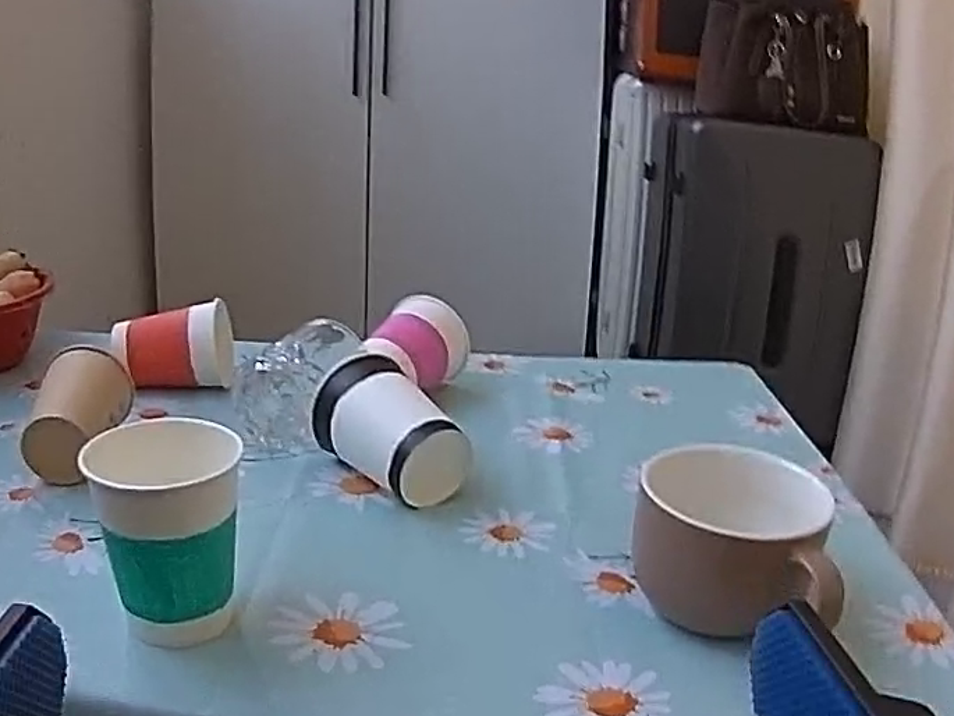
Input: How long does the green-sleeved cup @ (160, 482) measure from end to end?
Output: roughly 4.2 in
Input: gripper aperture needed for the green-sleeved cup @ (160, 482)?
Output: roughly 2.3 in
